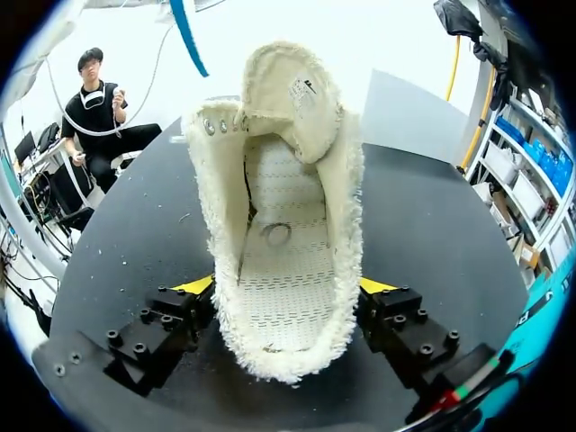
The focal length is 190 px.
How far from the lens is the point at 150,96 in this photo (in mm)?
941

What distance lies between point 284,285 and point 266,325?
28mm

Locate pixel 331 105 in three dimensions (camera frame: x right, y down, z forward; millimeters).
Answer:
(22, -57, 88)

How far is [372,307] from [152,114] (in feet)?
5.495

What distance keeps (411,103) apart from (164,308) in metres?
0.401

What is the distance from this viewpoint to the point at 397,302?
0.061m

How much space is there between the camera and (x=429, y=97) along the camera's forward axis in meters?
0.226

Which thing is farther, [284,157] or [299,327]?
[284,157]

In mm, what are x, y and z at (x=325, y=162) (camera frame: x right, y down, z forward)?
(23, -32, 115)

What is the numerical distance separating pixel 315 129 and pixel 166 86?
1481mm

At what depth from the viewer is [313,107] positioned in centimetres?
10.4

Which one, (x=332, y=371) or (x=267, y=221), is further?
(x=267, y=221)

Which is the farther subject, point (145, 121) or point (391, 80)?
point (145, 121)

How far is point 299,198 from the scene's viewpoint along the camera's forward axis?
159mm

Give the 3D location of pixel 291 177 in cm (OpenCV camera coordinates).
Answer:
(0.2, -3.0, 15.8)

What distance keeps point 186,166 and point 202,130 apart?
0.519 ft

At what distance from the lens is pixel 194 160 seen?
0.081m

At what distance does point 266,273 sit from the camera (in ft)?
0.384

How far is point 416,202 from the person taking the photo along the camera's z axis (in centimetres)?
20.4

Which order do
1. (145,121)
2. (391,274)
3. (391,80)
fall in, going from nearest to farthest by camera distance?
(391,274)
(391,80)
(145,121)

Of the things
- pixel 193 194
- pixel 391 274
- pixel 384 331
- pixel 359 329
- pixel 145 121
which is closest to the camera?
pixel 384 331

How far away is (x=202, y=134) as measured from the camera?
85 mm

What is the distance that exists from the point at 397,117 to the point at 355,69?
402 millimetres
